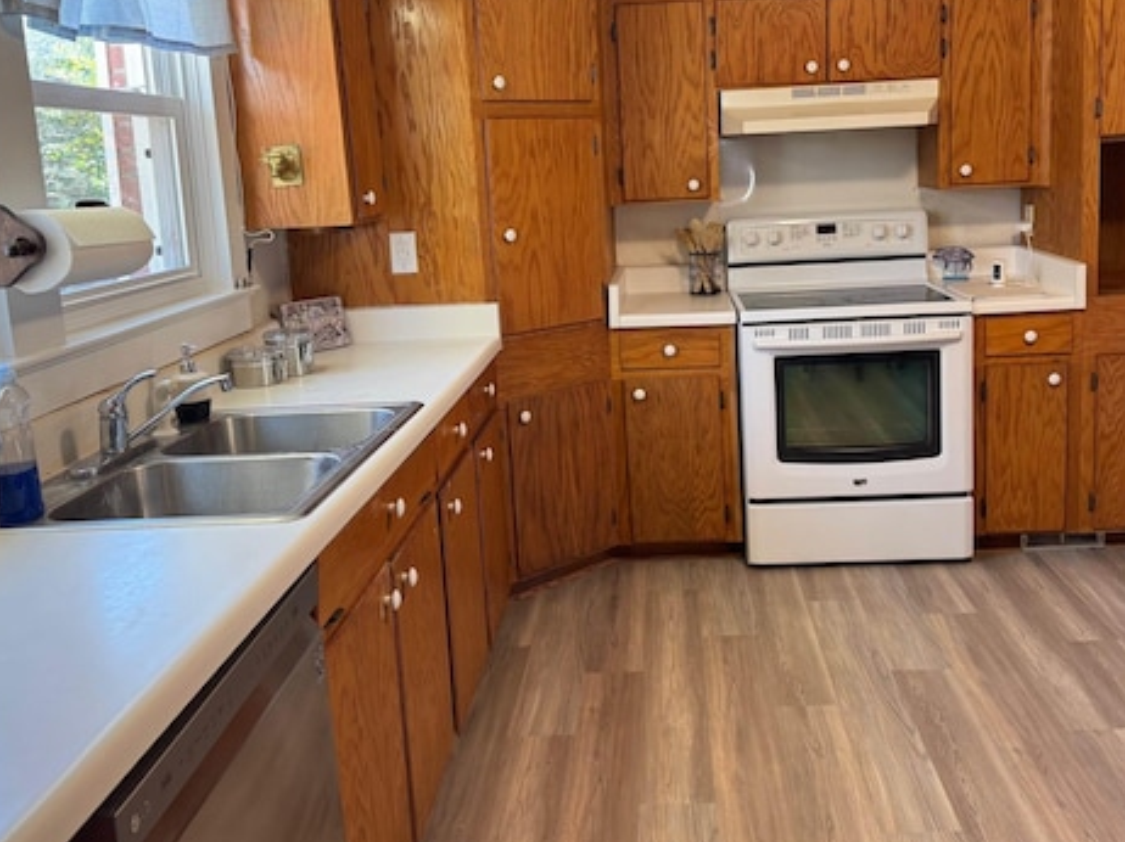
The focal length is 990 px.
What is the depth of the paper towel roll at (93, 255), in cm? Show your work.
Edges: (14, 285), (152, 232)
Actual size ≈ 24.5 cm
Apparent size = √((152 - 14)² + (285 - 232)²) = 148 px
Distance = focal length · actual size / apparent size = 990 · 24.5 / 148 = 163.9 cm
